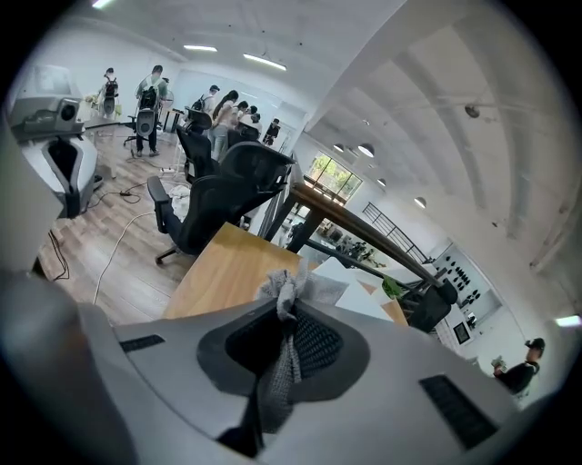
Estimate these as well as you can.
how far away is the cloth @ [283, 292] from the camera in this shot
0.3 ft
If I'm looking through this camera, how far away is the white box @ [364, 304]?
0.6 ft
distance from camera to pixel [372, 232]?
2.3 ft
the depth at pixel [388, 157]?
14.5 ft
